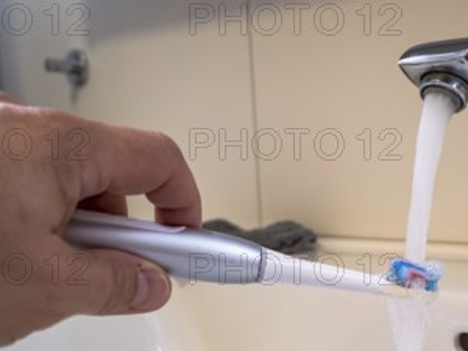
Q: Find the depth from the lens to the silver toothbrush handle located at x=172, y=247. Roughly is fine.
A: The depth of the silver toothbrush handle located at x=172, y=247 is 52 cm.
